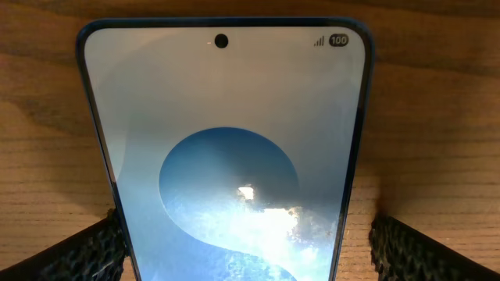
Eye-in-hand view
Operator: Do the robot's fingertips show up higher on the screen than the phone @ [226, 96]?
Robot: No.
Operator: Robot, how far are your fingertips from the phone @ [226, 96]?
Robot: Straight-line range from the fingertips to the phone @ [226, 96]: 5.2 centimeters.
